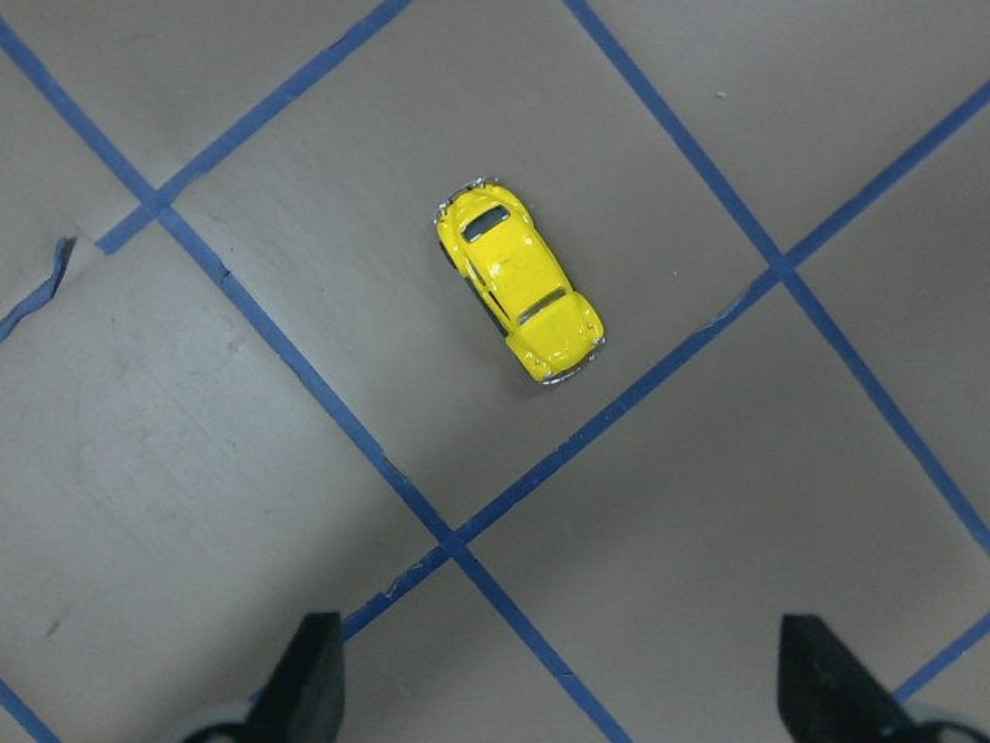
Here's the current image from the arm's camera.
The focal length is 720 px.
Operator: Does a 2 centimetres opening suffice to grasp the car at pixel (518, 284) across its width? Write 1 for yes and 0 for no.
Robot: 0
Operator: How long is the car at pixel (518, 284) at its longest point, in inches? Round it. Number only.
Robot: 4
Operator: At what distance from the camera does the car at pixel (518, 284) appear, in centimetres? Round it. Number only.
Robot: 35
